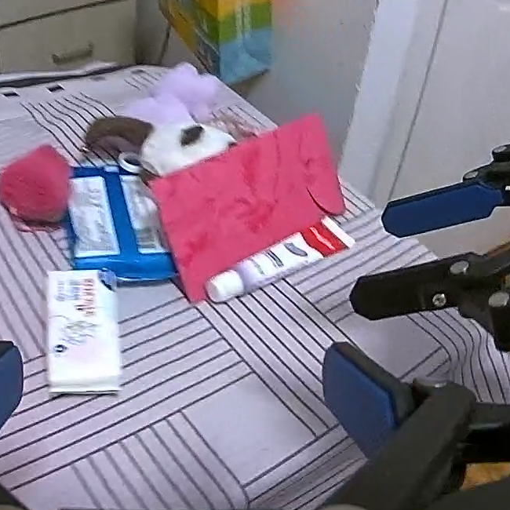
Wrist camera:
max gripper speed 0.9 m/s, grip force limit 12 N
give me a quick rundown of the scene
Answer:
A bed with a striped cover holds a red envelope, a white tube with a red end, a blue and white packet, a small white pack and some plush items. Dark gripper fingers with blue pads reach in from the edges, and there's a drawer front and a colorful bag in the background.
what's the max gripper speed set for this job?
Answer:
0.9 m/s
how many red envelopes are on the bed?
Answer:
just one
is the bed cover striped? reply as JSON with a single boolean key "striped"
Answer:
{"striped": true}
I'm wondering whether the red fuzzy ball seen at (32, 186) is less wide than 2 cm. Yes or no?
Answer:
no
